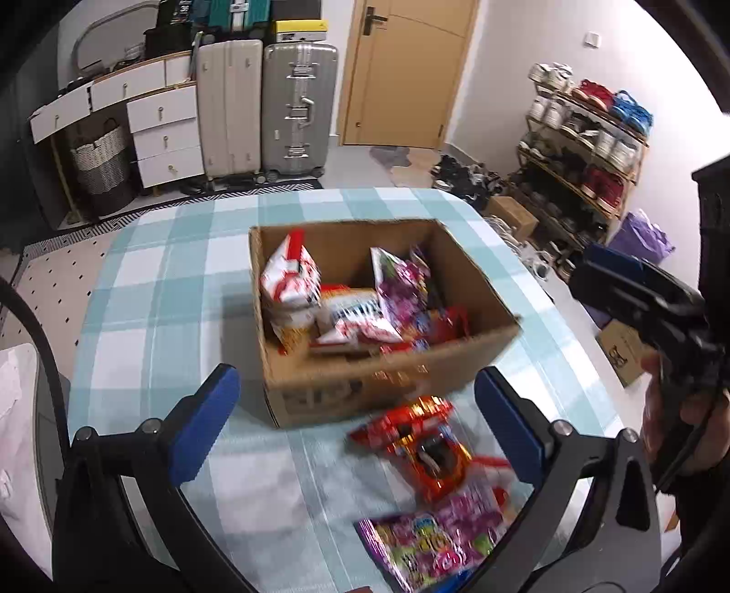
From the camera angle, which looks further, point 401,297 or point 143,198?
point 143,198

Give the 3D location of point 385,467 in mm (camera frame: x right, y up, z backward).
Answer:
(26, -163, -217)

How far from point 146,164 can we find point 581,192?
2.220 meters

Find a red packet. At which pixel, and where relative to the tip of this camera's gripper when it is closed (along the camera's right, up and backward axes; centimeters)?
[424,443], offset (6.1, -10.3, -8.8)

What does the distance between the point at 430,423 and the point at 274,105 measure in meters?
1.352

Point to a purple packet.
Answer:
(434, 538)

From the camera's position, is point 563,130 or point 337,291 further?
point 563,130

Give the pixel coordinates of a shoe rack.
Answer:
[589,137]

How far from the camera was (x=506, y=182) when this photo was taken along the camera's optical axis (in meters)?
1.519

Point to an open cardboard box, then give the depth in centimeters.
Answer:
(320, 392), 17.9 centimeters

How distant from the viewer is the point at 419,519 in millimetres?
169

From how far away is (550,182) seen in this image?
4.211 feet

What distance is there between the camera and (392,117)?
1.784m

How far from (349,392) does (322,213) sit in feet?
1.106

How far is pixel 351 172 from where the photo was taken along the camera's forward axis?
1.669 m

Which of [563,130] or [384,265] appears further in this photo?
[563,130]

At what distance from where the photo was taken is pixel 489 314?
246 mm

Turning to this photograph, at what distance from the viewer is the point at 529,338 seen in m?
0.338

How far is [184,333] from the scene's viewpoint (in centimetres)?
27.5

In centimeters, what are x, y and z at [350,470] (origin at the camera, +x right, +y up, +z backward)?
(-0.6, -16.0, -21.0)

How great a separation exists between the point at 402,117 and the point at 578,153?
1.273 metres
